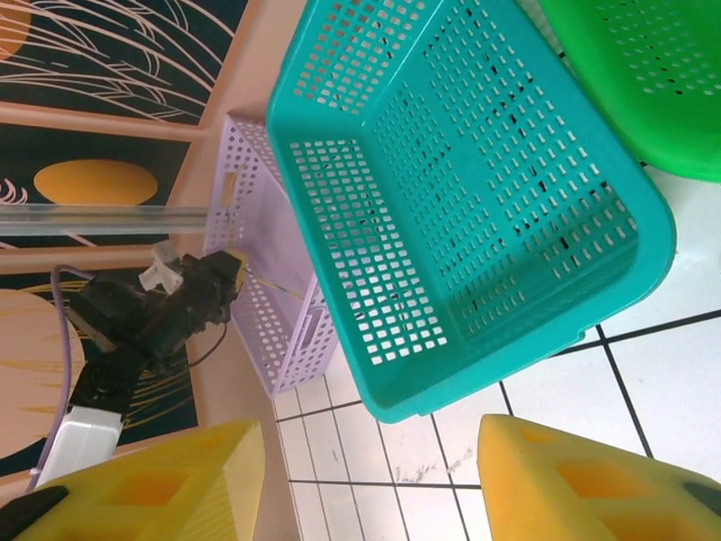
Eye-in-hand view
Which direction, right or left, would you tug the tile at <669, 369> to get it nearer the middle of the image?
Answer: left
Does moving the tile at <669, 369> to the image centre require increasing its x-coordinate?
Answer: no
